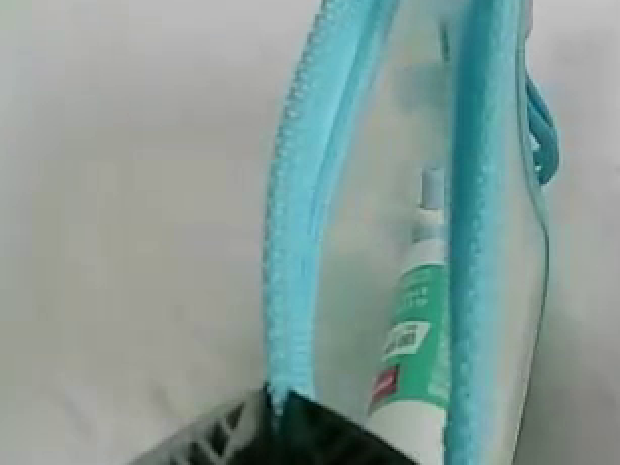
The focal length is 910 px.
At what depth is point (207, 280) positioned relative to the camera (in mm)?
344

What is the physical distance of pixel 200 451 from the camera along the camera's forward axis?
113 mm

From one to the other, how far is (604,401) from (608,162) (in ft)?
0.301

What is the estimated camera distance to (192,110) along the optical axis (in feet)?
1.209

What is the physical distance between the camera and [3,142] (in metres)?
0.373

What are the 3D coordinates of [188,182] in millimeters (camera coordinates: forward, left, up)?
(358, 48, 19)

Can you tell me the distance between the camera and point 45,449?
334mm

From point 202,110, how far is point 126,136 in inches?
1.28

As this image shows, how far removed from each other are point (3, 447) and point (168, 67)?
6.32 inches

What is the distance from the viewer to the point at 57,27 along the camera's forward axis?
0.386 m

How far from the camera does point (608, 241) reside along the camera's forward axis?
33.3 centimetres

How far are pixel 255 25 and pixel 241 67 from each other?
0.065 ft

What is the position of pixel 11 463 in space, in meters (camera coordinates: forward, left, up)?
(0.334, 0.109, -0.084)

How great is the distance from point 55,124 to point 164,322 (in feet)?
0.318

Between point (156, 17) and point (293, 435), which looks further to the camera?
point (156, 17)

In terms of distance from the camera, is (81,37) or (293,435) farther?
(81,37)

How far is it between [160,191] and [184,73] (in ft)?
0.170

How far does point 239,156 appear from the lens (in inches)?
14.22

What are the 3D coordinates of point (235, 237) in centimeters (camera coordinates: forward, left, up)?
(34.9, 2.9, -0.2)

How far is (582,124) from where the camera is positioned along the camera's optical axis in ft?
1.163
